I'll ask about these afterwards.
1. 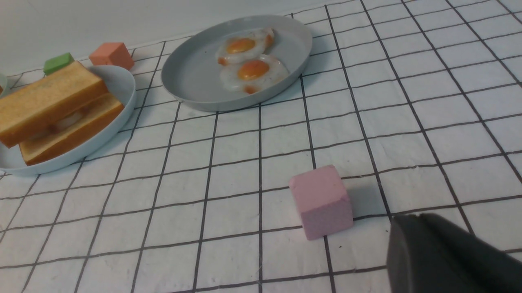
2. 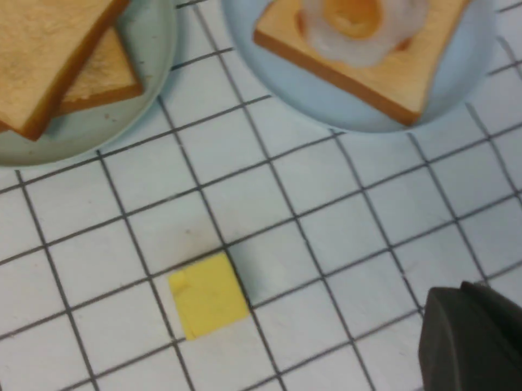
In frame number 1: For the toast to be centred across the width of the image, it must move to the right.
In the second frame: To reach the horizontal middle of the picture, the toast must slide left.
